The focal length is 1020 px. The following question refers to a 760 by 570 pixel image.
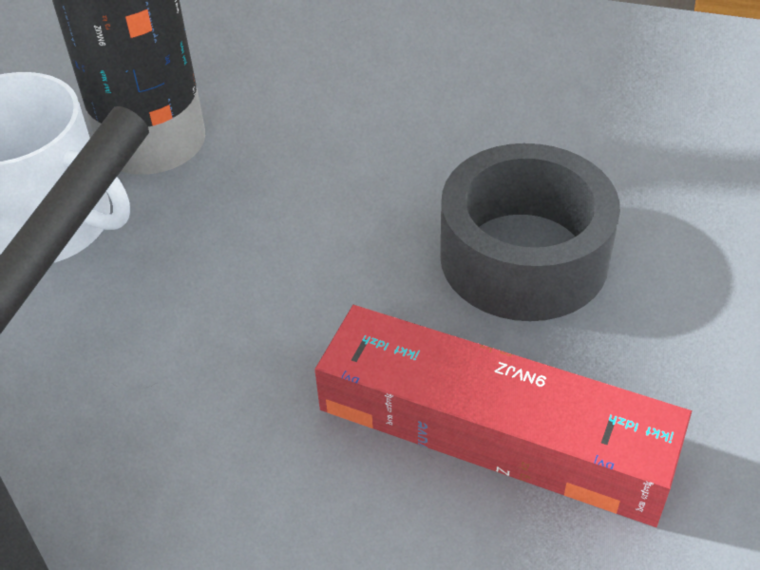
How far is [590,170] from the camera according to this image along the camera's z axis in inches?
24.39

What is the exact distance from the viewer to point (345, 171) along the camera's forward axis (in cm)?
69.7

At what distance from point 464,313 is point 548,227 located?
9.1cm

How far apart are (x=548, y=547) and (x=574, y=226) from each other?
8.68 inches

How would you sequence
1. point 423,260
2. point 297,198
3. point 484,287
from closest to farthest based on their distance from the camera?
point 484,287 → point 423,260 → point 297,198

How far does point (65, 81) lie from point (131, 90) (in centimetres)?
15.3

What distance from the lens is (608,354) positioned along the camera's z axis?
1.923 feet

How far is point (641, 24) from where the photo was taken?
0.80m

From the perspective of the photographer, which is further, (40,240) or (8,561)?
(40,240)

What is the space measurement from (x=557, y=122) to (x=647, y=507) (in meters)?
0.32

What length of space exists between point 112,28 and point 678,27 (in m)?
0.44

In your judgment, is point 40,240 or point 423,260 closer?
point 40,240

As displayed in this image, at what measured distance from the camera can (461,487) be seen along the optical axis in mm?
531

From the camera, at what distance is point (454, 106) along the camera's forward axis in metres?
0.74

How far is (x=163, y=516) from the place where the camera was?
0.53 meters

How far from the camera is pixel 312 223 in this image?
664mm

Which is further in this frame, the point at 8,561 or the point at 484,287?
the point at 484,287

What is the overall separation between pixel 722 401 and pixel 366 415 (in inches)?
7.72

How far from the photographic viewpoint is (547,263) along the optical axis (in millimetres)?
569

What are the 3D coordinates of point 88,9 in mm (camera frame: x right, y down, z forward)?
(-172, -163, 605)

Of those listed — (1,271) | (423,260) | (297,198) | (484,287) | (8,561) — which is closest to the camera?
(8,561)

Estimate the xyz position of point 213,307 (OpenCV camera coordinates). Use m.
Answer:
(-0.101, 0.014, 0.619)

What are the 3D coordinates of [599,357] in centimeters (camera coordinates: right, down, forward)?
(12.6, 4.2, 58.5)
